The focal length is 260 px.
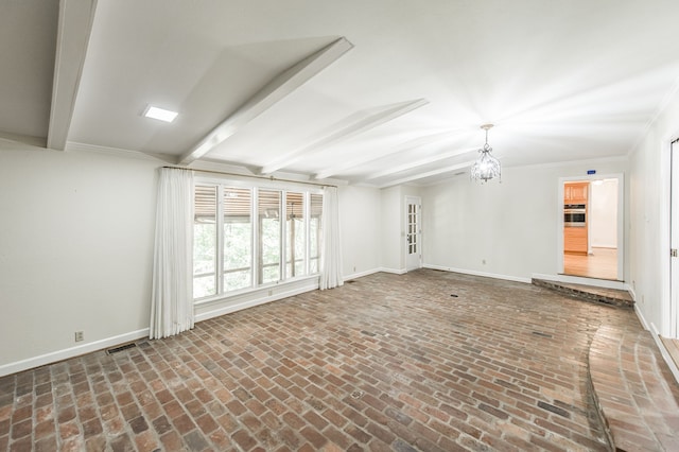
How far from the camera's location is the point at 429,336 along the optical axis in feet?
11.4

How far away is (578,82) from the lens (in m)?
2.27

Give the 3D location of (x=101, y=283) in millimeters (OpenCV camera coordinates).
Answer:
(-2957, 718, 3273)

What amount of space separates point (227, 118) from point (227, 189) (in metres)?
2.06

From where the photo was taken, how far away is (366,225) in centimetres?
732

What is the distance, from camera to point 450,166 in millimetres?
5984

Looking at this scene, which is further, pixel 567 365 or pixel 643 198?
pixel 643 198

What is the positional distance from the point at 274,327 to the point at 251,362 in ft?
3.10

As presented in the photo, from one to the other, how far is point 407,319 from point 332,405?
2.16 metres

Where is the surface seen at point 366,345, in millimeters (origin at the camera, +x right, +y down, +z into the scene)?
(335, 1479, 3268)

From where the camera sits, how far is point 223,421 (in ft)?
6.77

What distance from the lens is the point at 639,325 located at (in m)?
3.62

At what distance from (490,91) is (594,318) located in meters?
3.92

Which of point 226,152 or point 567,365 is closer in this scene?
point 567,365

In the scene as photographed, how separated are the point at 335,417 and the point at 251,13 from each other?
109 inches

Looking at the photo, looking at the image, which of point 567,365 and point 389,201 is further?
point 389,201

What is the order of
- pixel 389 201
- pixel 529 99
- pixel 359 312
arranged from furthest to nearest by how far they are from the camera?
1. pixel 389 201
2. pixel 359 312
3. pixel 529 99

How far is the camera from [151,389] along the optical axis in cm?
246

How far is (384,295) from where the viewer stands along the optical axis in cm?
538

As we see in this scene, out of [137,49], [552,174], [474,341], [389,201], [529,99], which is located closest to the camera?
[137,49]

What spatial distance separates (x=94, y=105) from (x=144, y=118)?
0.36 meters

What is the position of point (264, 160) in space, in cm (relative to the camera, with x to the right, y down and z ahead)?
(-122, -107, 430)

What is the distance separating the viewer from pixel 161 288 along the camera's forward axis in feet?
11.7
